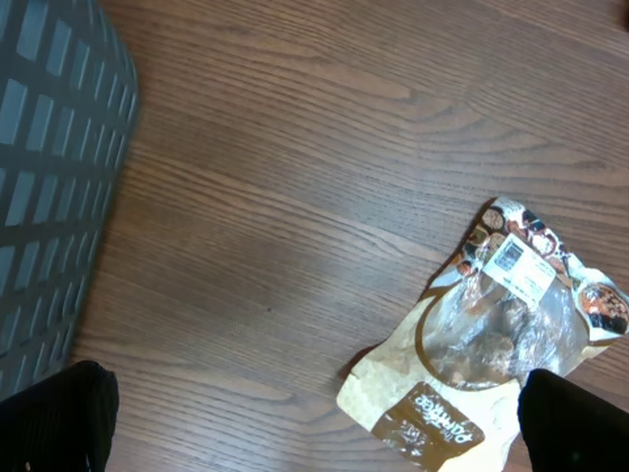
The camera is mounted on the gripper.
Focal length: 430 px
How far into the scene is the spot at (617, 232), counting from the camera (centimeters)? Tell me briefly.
From the lens, the spot at (617, 232) is about 38.1 centimeters away.
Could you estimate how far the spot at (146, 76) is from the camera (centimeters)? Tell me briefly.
In camera coordinates, the spot at (146, 76) has a depth of 36.0 centimeters.
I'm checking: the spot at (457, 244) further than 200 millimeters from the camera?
yes
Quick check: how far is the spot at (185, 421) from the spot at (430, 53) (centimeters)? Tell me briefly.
Between the spot at (185, 421) and the spot at (430, 53), the distance is 38.8 centimeters.
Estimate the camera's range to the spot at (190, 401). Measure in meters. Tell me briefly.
The spot at (190, 401) is at a depth of 0.375 meters.
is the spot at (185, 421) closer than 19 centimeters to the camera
no
